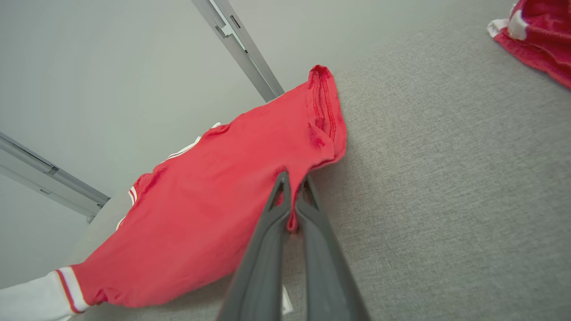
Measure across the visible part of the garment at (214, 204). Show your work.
Physical size ≈ 34.0 cm
Opposite edges: (69, 303), (342, 118)
Apparent size = sqrt((342 - 69)^2 + (303 - 118)^2) = 330 px
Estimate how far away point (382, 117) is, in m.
0.224
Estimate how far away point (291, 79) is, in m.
0.696
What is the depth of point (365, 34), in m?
0.607
